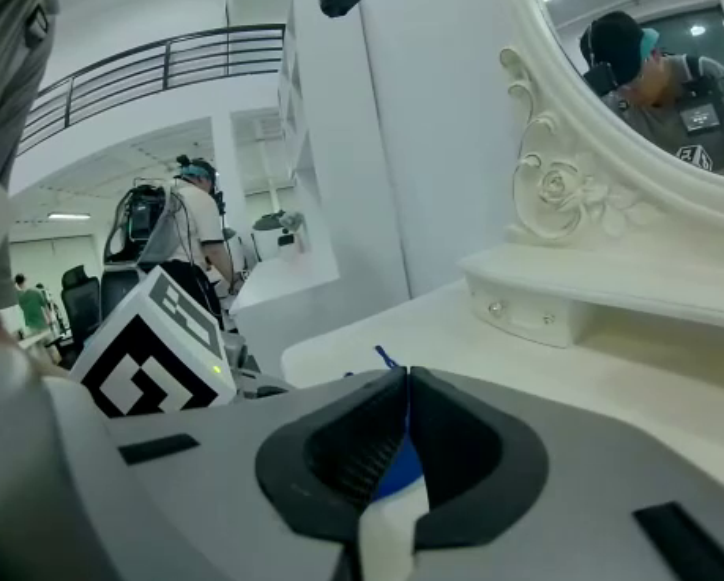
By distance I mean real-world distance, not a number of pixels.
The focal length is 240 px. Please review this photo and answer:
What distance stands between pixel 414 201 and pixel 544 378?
0.64m

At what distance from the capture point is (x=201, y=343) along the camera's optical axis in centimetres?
12.6

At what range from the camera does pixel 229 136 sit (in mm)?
2337

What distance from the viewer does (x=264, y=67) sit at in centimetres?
228.7

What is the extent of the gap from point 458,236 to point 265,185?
12.091ft

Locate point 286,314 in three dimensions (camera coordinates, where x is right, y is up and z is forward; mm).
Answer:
(-253, -84, 810)

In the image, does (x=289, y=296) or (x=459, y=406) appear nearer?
(x=459, y=406)

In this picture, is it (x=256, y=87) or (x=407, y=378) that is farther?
(x=256, y=87)

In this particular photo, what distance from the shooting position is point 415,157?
634 millimetres

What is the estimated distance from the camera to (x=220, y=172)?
95.48 inches

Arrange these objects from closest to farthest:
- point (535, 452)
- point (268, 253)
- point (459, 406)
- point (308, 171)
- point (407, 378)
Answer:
point (535, 452)
point (459, 406)
point (407, 378)
point (308, 171)
point (268, 253)

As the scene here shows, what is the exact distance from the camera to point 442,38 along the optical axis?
1.170 ft

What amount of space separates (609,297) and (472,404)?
254 mm

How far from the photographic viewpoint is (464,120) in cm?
41.8

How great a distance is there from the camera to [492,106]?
336 millimetres

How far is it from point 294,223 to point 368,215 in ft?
3.07

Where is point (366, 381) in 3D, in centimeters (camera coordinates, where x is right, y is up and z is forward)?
(0.1, -3.9, 10.2)

